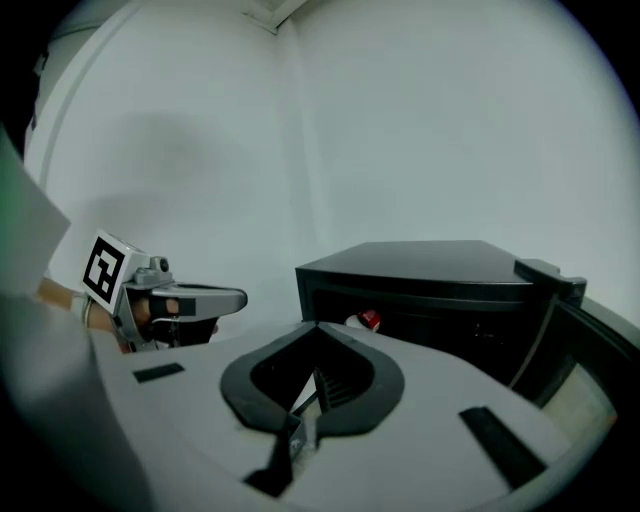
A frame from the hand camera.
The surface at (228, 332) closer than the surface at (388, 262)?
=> No.
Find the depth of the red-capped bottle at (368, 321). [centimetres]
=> 27.9 cm.
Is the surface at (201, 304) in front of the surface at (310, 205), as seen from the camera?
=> Yes.
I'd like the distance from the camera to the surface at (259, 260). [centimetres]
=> 57.9 cm.
